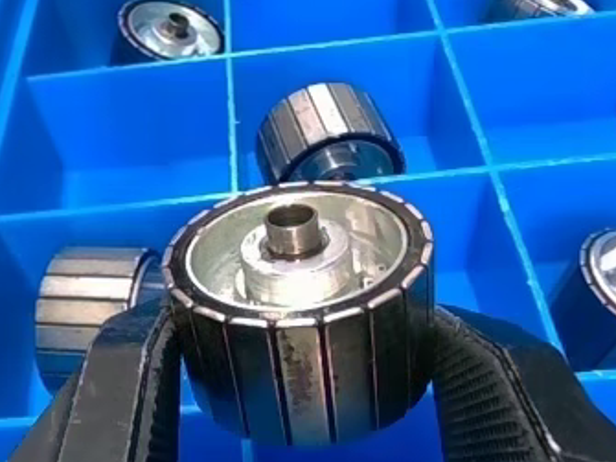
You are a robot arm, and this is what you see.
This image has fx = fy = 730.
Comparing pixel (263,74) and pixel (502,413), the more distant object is pixel (263,74).
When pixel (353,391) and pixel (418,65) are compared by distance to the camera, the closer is pixel (353,391).
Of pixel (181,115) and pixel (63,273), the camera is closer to pixel (63,273).
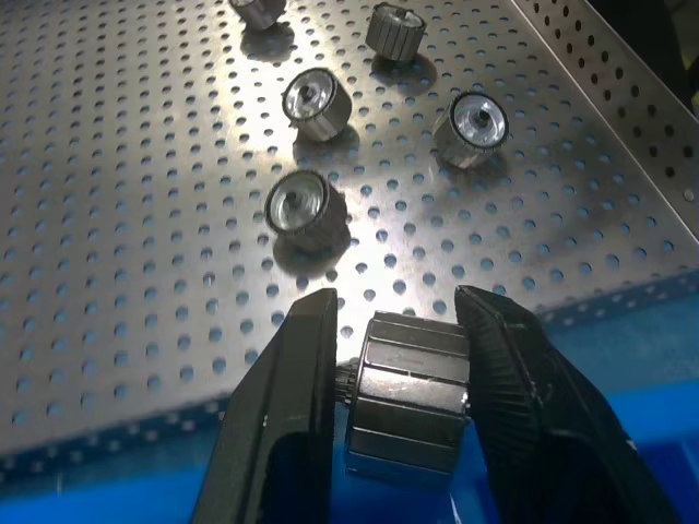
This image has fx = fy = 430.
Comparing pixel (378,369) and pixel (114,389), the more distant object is pixel (114,389).
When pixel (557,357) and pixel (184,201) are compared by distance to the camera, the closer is pixel (557,357).
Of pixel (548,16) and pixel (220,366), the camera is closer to pixel (220,366).
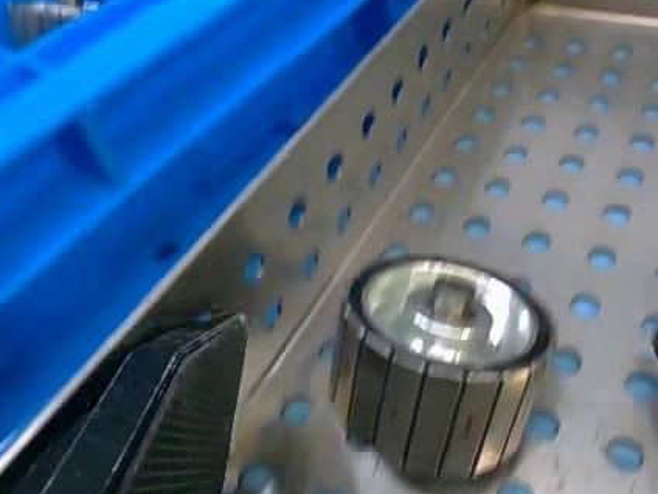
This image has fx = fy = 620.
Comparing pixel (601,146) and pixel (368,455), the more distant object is pixel (601,146).
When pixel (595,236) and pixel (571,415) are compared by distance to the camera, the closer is pixel (571,415).
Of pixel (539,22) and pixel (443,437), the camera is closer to pixel (443,437).
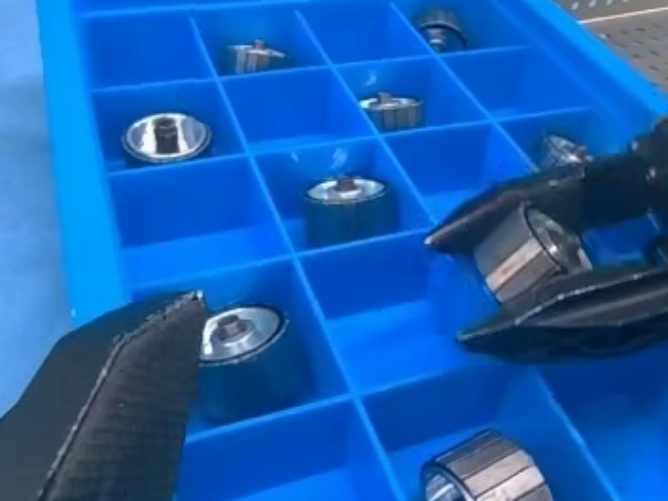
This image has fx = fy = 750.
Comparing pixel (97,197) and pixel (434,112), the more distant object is pixel (434,112).
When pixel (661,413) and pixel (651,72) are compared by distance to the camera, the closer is pixel (661,413).
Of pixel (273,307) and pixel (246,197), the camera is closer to pixel (273,307).
